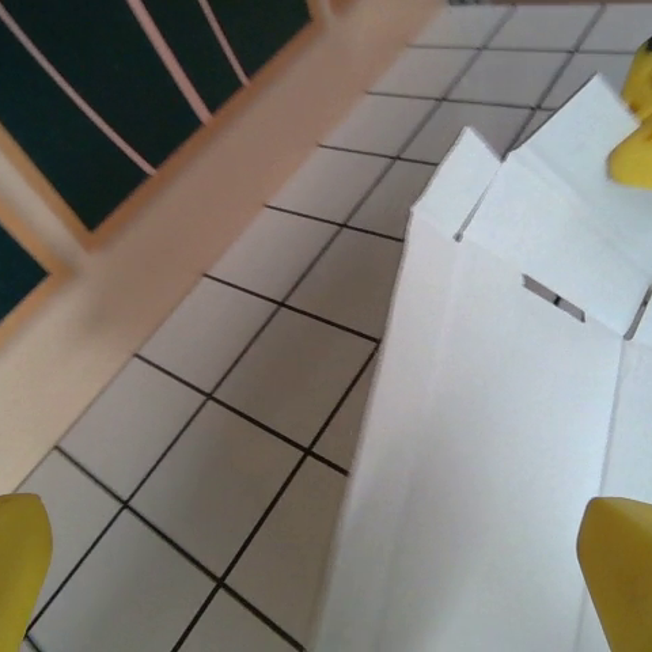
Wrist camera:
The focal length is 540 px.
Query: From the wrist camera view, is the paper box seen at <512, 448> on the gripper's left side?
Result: No
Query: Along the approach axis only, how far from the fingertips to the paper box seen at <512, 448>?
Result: Approximately 87 mm
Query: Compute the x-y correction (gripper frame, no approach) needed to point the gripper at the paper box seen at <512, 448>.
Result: Right 73 mm, then down 54 mm
